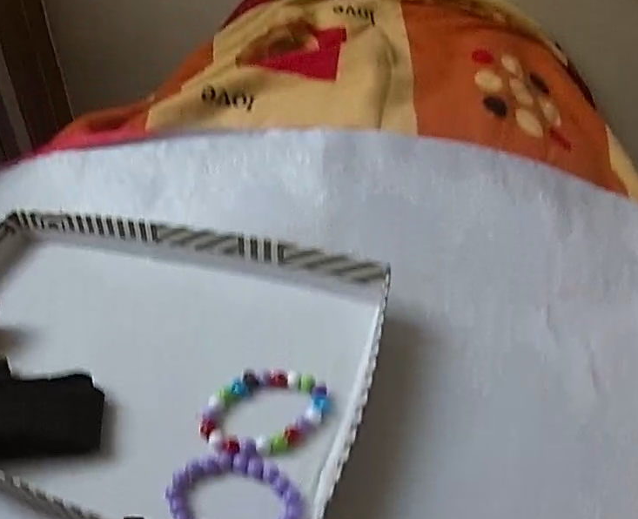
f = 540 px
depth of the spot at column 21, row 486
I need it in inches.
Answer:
8.7 inches from the camera.
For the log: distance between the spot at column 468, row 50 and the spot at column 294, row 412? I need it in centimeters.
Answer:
roughly 49.4 centimeters
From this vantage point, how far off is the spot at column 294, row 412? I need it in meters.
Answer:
Somewhere near 0.312 meters.
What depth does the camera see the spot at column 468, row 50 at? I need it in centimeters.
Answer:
Somewhere near 59.7 centimeters.
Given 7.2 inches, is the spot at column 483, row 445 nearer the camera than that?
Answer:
No.
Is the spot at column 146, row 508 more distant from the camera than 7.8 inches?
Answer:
Yes.
